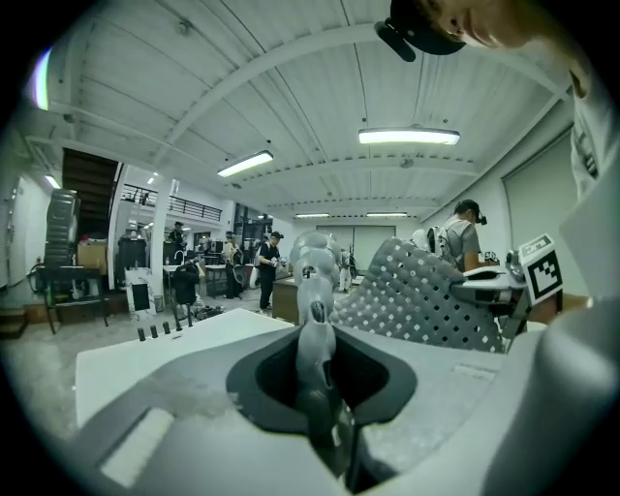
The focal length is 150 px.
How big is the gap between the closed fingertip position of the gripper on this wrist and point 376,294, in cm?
22.7

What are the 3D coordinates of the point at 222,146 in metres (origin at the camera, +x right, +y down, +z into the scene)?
(-1.426, -1.629, 1.800)

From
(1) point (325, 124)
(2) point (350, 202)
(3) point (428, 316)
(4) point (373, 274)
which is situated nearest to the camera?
(3) point (428, 316)

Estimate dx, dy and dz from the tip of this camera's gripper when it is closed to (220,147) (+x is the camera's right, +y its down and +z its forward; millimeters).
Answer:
(-1476, -1680, 1700)

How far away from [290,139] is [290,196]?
154.4 cm

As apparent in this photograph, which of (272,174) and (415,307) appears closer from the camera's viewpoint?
(415,307)

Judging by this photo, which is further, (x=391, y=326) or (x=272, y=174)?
(x=272, y=174)

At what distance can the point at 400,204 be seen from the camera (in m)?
2.886

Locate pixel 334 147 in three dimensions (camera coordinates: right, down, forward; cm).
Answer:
(31.5, -149.7, 187.0)

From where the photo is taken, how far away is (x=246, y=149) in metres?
1.921

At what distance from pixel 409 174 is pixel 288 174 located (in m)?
2.165

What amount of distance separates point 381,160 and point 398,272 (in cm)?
236.7

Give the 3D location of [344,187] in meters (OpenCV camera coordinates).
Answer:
(0.640, -1.284, 2.822)

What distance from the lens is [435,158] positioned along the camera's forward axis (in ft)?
5.374

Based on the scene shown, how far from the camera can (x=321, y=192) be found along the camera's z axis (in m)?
3.060

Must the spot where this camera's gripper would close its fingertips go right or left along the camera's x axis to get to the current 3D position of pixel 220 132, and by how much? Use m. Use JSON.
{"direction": "left", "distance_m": 1.314}

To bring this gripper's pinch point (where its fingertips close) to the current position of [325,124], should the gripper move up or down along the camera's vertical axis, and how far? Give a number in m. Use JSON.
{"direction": "up", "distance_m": 1.627}

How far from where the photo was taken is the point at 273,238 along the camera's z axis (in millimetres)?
2461

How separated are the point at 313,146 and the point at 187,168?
2.533 meters

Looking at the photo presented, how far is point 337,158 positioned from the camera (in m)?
2.080

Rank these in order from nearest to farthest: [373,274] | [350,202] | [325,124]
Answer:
1. [373,274]
2. [325,124]
3. [350,202]

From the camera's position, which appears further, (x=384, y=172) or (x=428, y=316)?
(x=384, y=172)

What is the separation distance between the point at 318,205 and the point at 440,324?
359.4 cm

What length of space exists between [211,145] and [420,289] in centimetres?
291.0

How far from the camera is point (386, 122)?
1324mm

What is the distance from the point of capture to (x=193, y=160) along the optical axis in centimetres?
197.9

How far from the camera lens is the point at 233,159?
2112 mm
